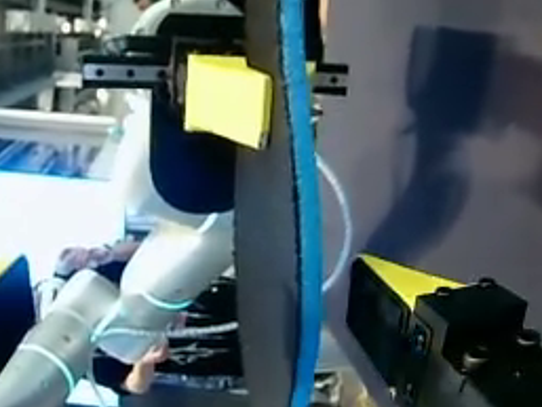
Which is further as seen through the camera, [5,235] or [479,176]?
[5,235]

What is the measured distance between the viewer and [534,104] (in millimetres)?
332

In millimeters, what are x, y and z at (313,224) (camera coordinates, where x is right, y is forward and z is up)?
(9, 99, -5)

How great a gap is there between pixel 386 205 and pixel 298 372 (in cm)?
53.0

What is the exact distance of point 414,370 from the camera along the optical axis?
8.6 cm

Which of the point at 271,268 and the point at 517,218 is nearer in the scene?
the point at 271,268

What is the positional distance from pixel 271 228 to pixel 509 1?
36.5cm

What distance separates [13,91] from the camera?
6440mm

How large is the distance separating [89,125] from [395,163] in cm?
603.4

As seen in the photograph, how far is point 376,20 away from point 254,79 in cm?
56.4

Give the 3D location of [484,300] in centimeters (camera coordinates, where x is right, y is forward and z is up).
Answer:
(4.3, 8.2, -2.1)

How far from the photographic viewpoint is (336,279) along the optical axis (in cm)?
75.1

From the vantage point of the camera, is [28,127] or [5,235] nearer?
[5,235]

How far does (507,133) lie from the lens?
0.372m

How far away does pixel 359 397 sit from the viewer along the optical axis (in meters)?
2.234

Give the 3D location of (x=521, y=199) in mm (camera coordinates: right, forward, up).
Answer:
(226, 355, -9)

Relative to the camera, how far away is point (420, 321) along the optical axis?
0.084 metres

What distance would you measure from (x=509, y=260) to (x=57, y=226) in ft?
5.721

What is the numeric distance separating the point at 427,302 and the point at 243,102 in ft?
0.247

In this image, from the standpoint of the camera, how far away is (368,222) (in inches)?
25.84

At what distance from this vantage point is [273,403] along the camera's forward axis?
0.374 feet

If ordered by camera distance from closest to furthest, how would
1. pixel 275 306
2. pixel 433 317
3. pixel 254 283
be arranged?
pixel 433 317
pixel 275 306
pixel 254 283

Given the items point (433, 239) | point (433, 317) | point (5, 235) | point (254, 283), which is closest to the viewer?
point (433, 317)
